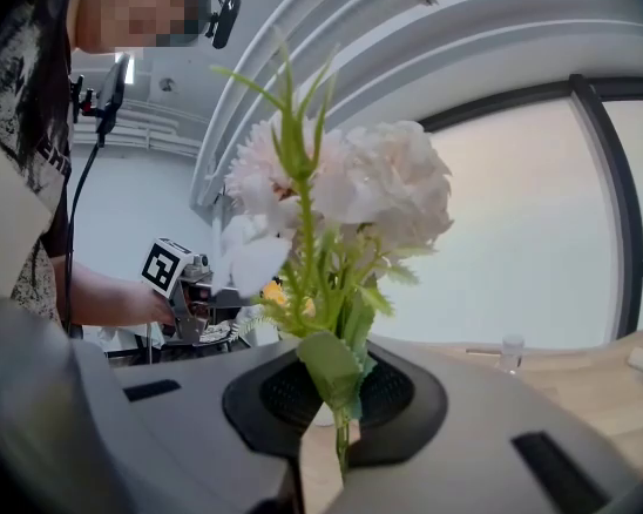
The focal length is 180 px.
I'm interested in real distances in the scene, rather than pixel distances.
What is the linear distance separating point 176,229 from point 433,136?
9.889 feet

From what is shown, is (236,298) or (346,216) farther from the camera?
(236,298)

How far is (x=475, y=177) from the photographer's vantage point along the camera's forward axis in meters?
0.616

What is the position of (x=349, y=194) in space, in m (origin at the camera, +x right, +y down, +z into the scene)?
(0.013, -0.029, 0.078)

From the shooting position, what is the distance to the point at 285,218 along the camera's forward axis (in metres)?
0.084

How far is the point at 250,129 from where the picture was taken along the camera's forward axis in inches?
40.32

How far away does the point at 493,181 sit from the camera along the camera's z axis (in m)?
0.557

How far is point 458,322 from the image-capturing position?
714 millimetres

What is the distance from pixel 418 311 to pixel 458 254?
37.8 centimetres

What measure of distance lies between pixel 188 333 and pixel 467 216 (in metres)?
1.040

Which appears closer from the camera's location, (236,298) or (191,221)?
(236,298)

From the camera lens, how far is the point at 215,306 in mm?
248

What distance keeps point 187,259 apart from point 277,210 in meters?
0.226

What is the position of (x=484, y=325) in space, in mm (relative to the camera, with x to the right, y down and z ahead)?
(760, 339, 619)

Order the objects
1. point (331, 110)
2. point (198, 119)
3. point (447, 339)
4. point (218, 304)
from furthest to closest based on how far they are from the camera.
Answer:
1. point (198, 119)
2. point (331, 110)
3. point (447, 339)
4. point (218, 304)

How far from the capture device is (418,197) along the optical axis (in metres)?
0.076

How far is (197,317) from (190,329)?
0.021 meters

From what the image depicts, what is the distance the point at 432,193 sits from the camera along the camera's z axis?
7.6 centimetres

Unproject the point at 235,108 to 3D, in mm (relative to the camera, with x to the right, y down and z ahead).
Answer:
(-542, -884, 826)

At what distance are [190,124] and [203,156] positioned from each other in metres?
1.336

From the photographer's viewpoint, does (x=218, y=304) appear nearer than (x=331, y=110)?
Yes

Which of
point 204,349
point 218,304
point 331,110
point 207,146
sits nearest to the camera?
point 218,304

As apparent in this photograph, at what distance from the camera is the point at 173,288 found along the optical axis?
0.672ft
